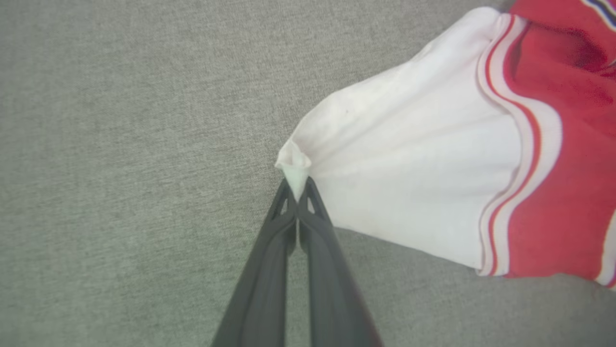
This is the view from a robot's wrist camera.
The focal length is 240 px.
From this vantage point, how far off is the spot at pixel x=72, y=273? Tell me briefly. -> 4.5 inches or so.
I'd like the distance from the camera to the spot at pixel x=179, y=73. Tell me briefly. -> 5.2 inches.
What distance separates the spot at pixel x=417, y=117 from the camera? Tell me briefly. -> Looks like 5.0 inches.
